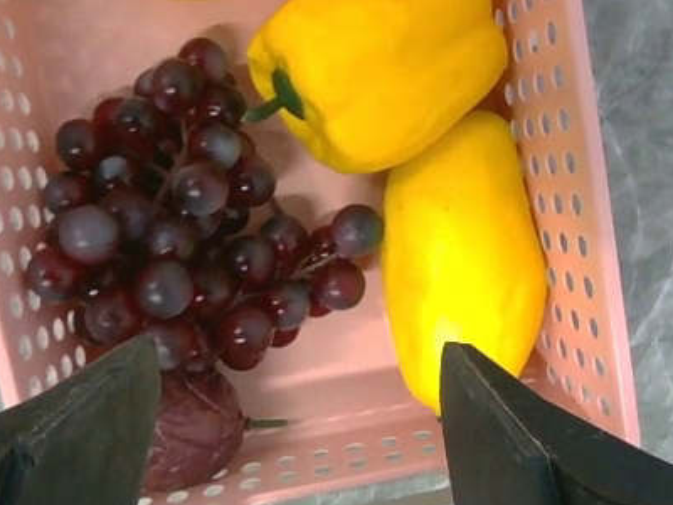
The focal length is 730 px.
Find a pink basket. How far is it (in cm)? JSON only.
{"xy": [39, 32], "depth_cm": 30.5}
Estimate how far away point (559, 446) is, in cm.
8.9
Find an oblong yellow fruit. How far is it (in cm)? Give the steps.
Location: (465, 285)
Opposite edges: (385, 280), (536, 242)
Apparent size = √((536 − 385)² + (280 − 242)²) = 156 px
Real size ≈ 6.1 cm
Distance from the camera = focal length × real size / apparent size = 730 × 6.1 / 156 = 28.5 cm
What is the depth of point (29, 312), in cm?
25.9
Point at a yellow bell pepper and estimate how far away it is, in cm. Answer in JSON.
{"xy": [376, 56], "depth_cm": 24.7}
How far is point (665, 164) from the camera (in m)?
0.327
